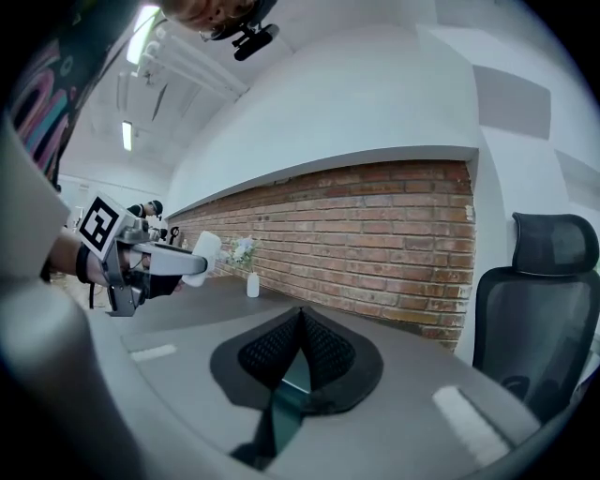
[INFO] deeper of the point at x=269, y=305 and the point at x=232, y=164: The point at x=232, y=164.
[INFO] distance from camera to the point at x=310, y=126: 23.3 inches.
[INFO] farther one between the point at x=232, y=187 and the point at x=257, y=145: The point at x=232, y=187.
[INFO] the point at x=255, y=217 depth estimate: 37.8 inches.
